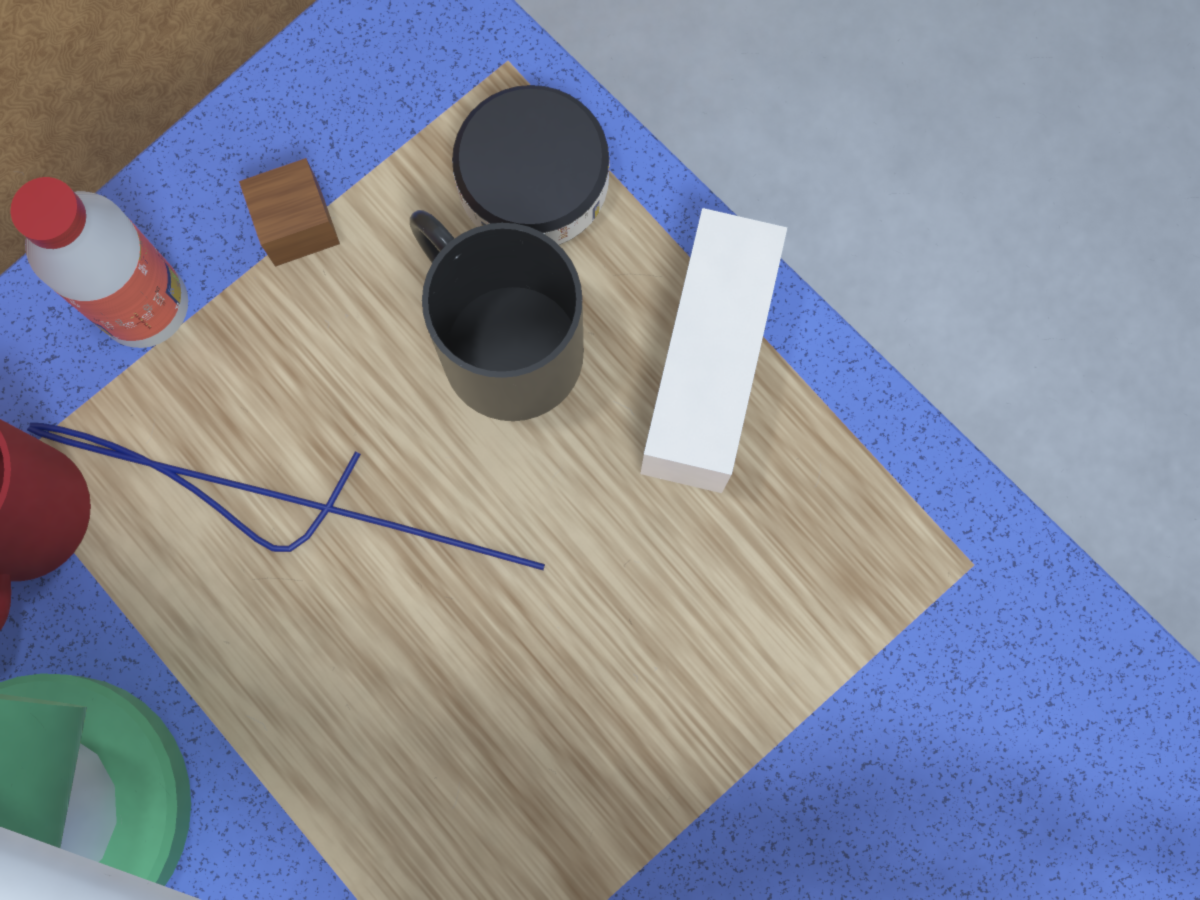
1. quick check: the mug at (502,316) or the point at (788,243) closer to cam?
the mug at (502,316)
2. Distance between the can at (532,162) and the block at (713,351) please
approximately 0.147 m
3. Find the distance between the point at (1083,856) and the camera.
approximately 0.784 m
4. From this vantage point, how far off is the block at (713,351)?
approximately 0.772 m
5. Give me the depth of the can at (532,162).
approximately 0.815 m
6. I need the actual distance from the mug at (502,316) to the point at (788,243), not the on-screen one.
approximately 0.734 m
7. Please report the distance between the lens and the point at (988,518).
approximately 0.816 m
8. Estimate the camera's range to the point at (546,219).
approximately 0.809 m
